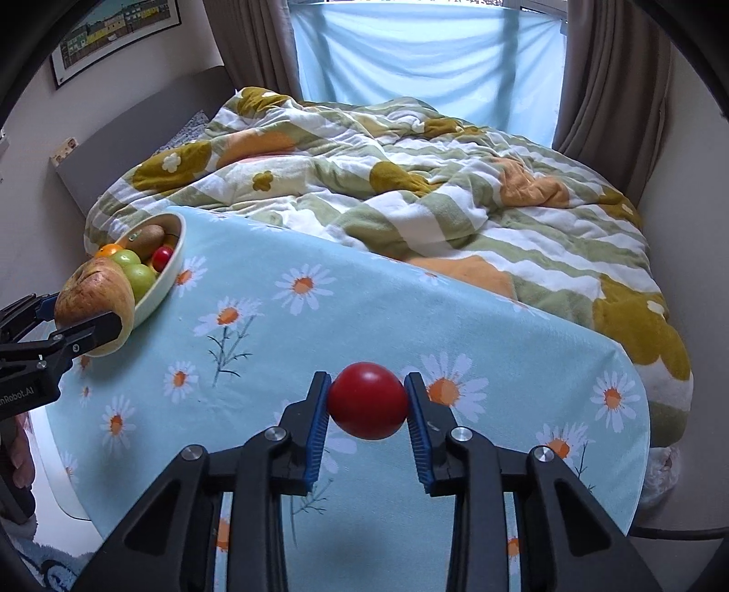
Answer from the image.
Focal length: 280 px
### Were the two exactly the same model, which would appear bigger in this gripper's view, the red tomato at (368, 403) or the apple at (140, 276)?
The red tomato

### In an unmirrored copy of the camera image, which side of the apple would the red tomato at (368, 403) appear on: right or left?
Right

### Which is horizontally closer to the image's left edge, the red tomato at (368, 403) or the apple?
The apple

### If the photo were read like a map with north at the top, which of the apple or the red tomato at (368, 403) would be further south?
The red tomato

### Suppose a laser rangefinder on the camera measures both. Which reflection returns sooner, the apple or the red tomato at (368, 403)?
The red tomato

